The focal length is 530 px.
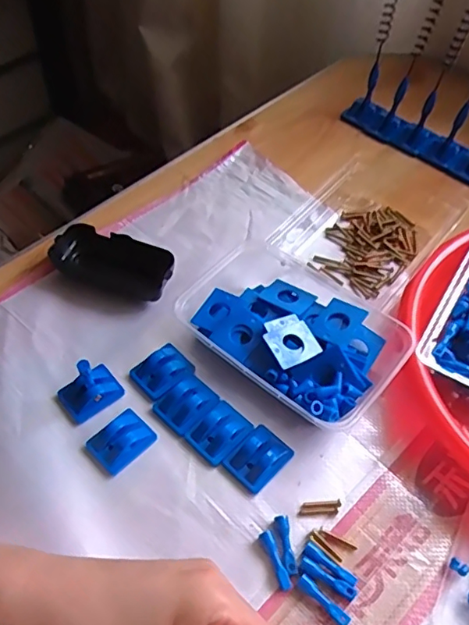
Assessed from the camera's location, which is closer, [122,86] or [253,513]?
[253,513]

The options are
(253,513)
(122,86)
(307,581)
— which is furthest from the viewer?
(122,86)

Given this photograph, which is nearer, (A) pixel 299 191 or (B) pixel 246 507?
(B) pixel 246 507

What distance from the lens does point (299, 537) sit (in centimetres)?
35.2

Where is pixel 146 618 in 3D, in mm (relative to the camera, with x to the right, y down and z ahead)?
(-41, 142, 231)

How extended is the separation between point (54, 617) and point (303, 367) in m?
0.243

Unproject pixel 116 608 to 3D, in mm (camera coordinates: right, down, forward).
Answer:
(-54, 138, 231)

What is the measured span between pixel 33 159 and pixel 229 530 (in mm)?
1109

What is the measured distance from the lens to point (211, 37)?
0.893 meters

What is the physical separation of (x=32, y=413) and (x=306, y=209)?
0.313 metres

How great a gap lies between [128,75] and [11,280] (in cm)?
84.4

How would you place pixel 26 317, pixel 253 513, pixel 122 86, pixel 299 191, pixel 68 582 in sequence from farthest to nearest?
pixel 122 86, pixel 299 191, pixel 26 317, pixel 253 513, pixel 68 582

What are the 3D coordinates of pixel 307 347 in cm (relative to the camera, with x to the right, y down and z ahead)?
(5.6, 2.8, 41.8)

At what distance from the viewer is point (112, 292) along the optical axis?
1.550 feet

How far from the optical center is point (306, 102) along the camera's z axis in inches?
26.64

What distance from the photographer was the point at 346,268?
1.666 ft

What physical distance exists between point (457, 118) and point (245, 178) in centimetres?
22.7

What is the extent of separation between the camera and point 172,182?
57.5 cm

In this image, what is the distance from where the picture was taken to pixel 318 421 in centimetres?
37.1

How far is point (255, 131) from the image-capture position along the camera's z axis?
0.633 meters

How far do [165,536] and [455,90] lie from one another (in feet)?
1.706

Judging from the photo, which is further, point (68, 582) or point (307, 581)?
point (307, 581)

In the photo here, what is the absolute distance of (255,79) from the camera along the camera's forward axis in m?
0.926
